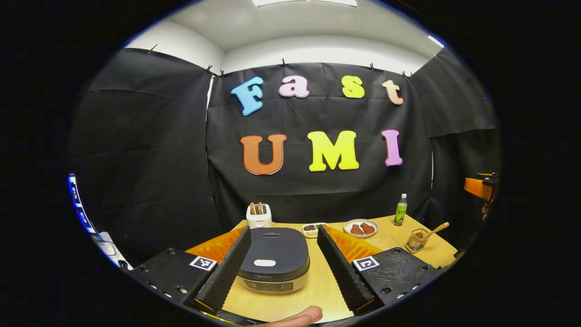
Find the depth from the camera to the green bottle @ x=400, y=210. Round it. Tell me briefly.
Roughly 22 inches.
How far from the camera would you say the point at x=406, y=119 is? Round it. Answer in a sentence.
It's about 29 inches away.
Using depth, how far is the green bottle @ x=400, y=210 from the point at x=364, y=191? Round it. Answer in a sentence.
I'd say 12 inches.
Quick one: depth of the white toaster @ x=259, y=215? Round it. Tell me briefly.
24 inches or so.
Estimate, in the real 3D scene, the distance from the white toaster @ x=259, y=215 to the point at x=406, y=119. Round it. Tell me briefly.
About 46 inches, straight-line.
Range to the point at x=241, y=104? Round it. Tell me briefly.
37 inches from the camera.
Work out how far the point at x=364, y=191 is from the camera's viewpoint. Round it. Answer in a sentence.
The point at x=364, y=191 sits about 34 inches away.
